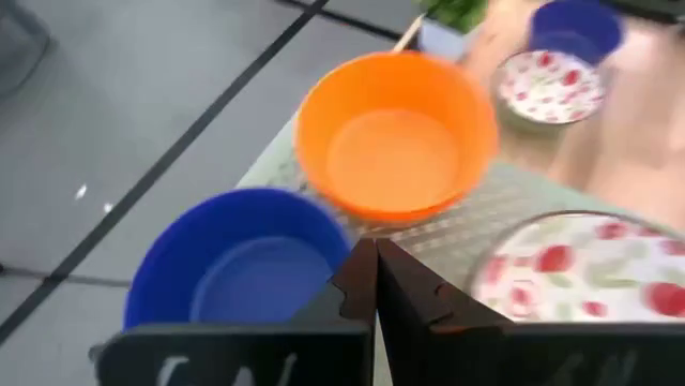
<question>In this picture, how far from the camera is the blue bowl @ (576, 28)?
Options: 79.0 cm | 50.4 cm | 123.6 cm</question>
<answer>50.4 cm</answer>
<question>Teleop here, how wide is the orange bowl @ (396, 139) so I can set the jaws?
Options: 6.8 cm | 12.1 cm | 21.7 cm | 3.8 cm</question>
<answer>12.1 cm</answer>
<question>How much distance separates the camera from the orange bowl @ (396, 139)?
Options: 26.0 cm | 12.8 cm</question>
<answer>26.0 cm</answer>
